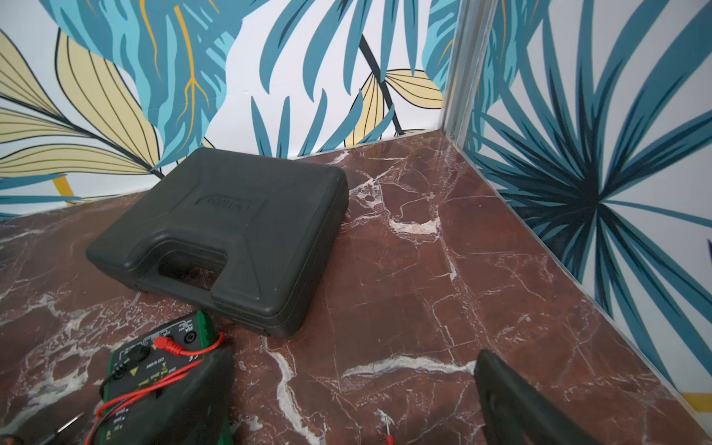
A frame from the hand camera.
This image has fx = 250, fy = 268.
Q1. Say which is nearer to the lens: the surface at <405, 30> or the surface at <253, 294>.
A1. The surface at <253, 294>.

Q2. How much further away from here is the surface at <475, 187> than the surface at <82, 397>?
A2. About 133 mm.

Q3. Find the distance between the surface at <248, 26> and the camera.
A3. About 335 mm.

